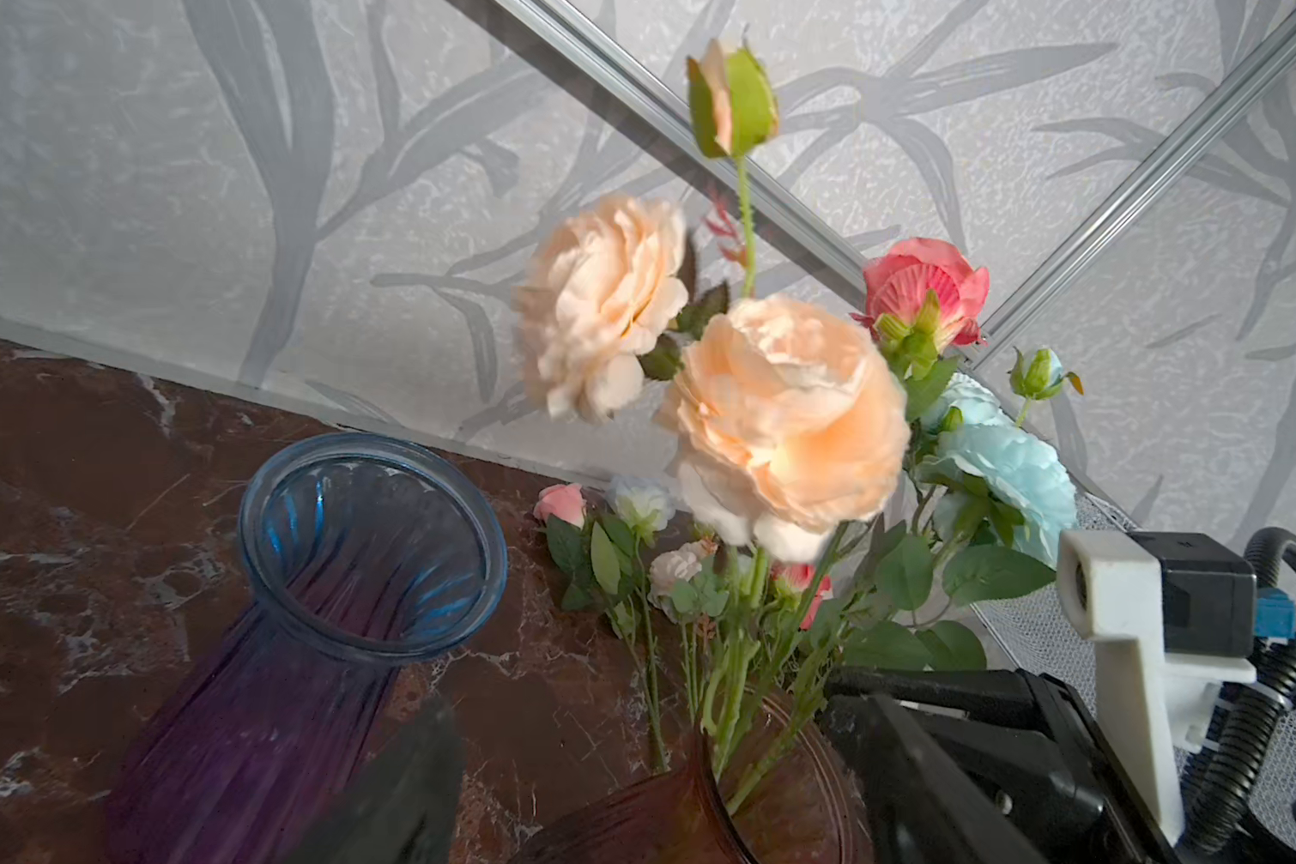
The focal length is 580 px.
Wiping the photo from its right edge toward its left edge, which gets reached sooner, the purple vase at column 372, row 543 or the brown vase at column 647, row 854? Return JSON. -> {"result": "the brown vase"}
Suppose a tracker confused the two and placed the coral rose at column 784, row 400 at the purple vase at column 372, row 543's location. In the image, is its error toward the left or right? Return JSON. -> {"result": "left"}
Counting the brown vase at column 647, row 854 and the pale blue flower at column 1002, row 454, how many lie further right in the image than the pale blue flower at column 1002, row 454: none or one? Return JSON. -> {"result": "none"}
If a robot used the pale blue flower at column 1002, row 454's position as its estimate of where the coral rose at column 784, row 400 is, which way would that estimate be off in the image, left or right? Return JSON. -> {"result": "right"}
